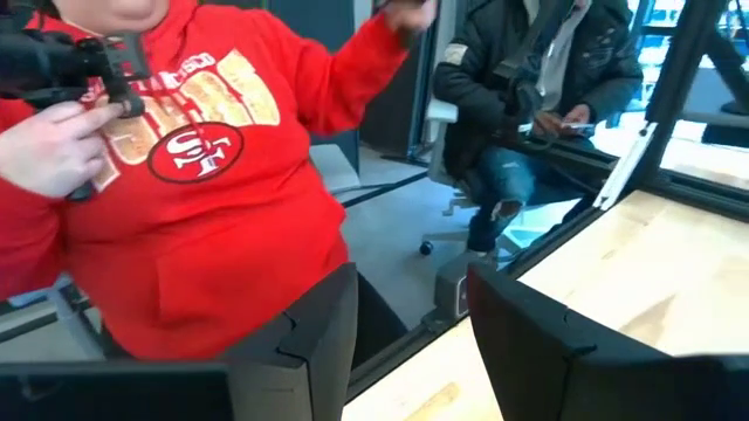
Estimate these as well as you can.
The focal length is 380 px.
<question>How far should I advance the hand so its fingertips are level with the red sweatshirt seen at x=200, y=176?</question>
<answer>12 inches</answer>
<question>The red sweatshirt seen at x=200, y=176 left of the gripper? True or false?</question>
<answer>true</answer>
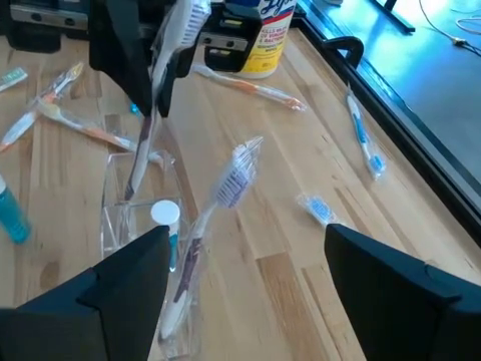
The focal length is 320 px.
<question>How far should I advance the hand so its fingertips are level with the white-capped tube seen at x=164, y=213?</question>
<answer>5 inches</answer>
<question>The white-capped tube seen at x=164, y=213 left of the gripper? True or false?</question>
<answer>true</answer>
